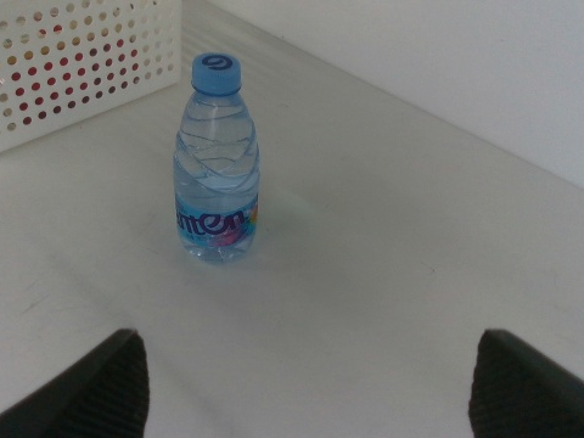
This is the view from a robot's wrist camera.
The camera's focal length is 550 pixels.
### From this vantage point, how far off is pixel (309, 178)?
about 53.2 centimetres

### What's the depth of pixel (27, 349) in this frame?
about 37.3 centimetres

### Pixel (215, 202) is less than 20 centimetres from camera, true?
nope

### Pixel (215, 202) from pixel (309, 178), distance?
about 15.7 centimetres

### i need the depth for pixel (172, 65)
about 62.1 centimetres

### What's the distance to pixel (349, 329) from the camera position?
about 41.0 centimetres

